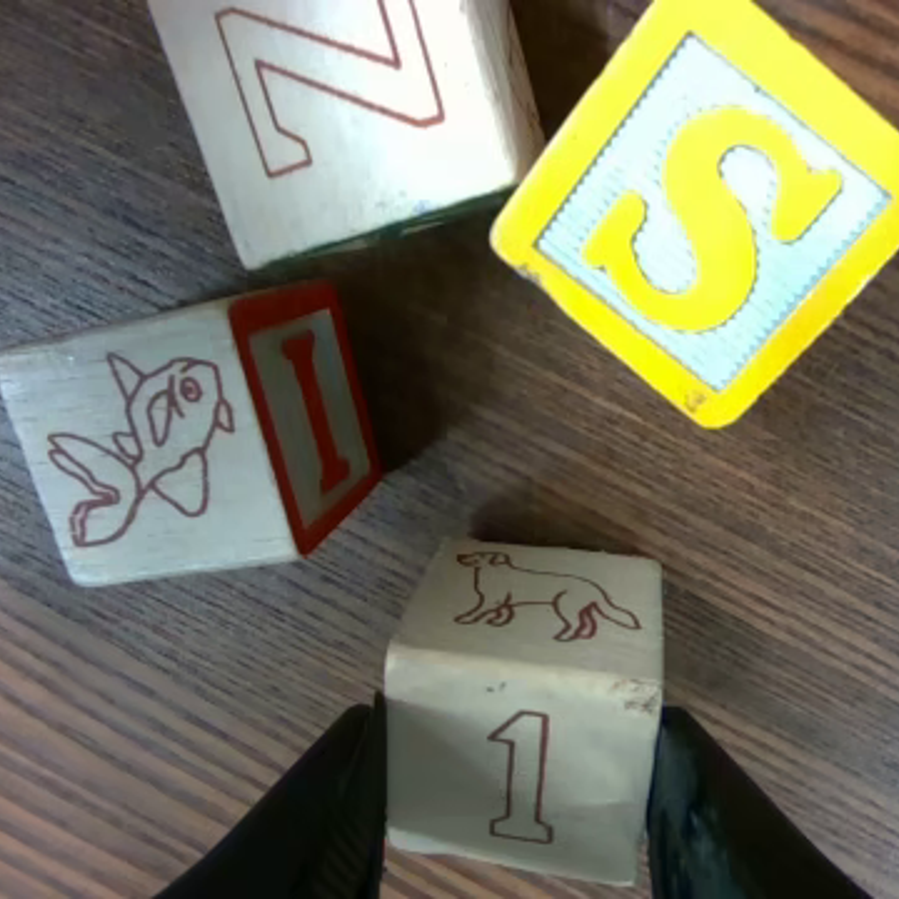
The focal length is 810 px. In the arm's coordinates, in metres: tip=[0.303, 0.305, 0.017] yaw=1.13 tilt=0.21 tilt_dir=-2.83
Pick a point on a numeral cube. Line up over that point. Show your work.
Numeral cube: pixel (523, 653)
Going straight down, the gripper lands at: (517, 744)
Error right in the image ≈ 0.001 m
Error up in the image ≈ 0.013 m
Image right, in the arm's axes = (cos(yaw), sin(yaw)) = (cos(1.13), sin(1.13)) = (0.427, 0.904)
Image up, in the arm's axes = (-sin(yaw), cos(yaw)) = (-0.904, 0.427)
Move = error right · image right + error up · image up = 0.001 · (0.427, 0.904) + 0.013 · (-0.904, 0.427) = (-0.011, 0.006) m
Target = tip + move = (0.303, 0.305) + (-0.011, 0.006) = (0.292, 0.311) m
Length of the move = √((-0.011)² + 0.006²) = 0.013 m
Lined up before the move (within 0.02 m)? 0.013 < 0.02, so yes
